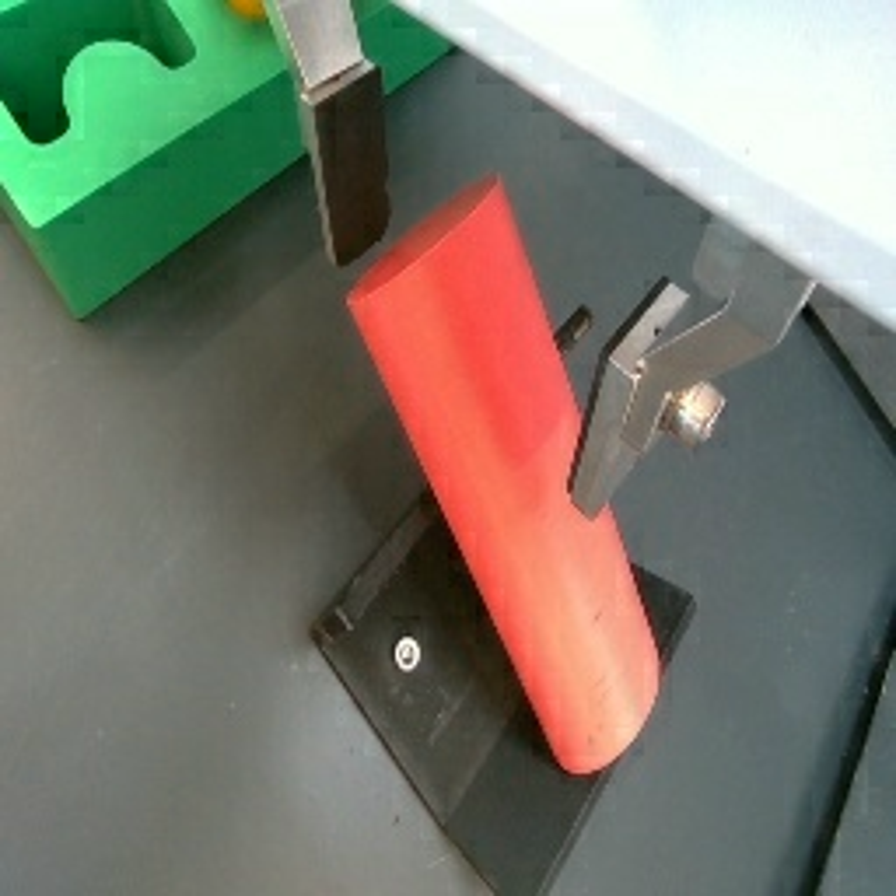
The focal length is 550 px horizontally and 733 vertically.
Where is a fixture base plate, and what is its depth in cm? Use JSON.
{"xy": [439, 666], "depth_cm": 22.1}
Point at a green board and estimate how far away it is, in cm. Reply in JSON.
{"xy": [134, 159], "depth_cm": 18.3}
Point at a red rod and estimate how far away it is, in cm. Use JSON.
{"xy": [498, 449], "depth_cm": 15.4}
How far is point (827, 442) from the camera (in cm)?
33.3
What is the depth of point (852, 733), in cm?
29.0
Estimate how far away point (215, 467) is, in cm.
21.8
